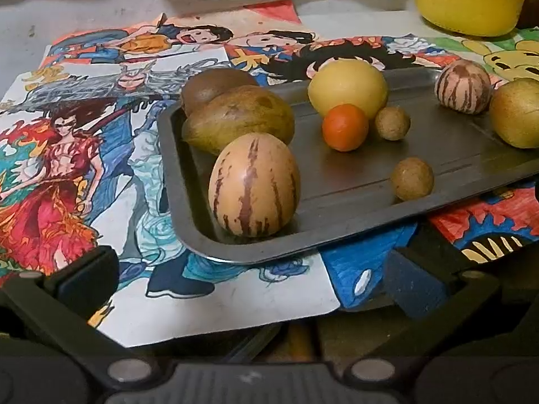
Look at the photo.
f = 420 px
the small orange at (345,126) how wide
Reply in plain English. Side to side, the width of the small orange at (345,126) is about 3.4 centimetres.
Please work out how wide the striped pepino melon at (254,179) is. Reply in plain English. The striped pepino melon at (254,179) has a width of 4.7 centimetres.
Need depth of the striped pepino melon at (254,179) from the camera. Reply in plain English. The z-distance from the camera to the striped pepino melon at (254,179) is 20.2 centimetres.
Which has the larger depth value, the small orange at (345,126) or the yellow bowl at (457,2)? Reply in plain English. Of the small orange at (345,126) and the yellow bowl at (457,2), the one with the larger depth is the yellow bowl.
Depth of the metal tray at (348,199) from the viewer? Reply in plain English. The metal tray at (348,199) sits 25.1 centimetres from the camera.
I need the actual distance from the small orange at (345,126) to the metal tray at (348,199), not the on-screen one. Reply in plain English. The straight-line distance between the small orange at (345,126) and the metal tray at (348,199) is 5.7 centimetres.
